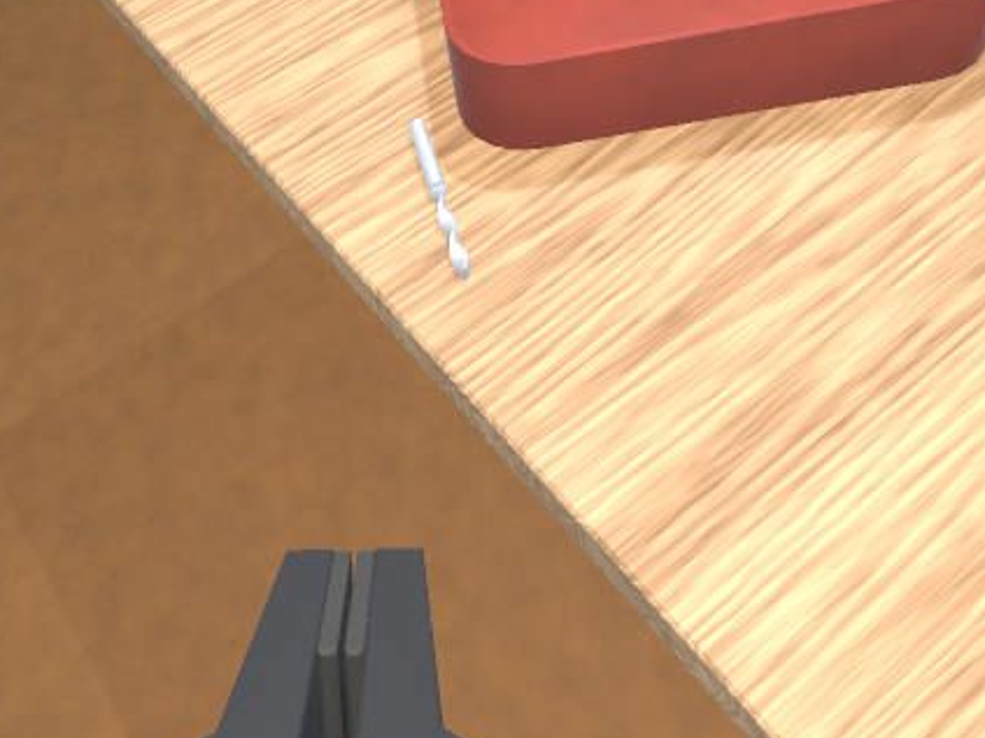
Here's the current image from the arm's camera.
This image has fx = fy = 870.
Compute the lateral displacement of the point at (706, 562) from the center of the fingertips. right 0.106 m
Compute the lateral displacement of the drill bit from the center of the fingertips. right 0.015 m
Compute the lateral displacement of the point at (501, 403) from the center of the fingertips. right 0.038 m
How far must you still advance to be level with the drill bit? 0.302 m
Along the gripper's pointing direction, would the point at (501, 403) lie beyond a 0.34 m advance? no
